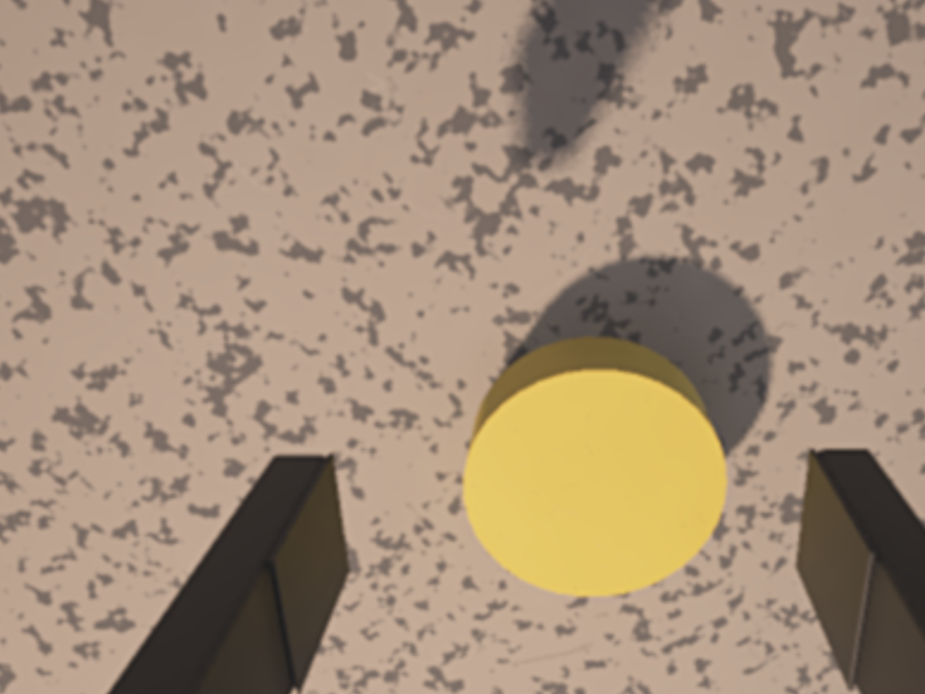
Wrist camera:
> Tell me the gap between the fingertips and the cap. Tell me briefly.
4.1 cm, roughly.
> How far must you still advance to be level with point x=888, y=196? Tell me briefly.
About 5.8 cm along the axis.
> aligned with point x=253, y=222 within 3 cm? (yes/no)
no
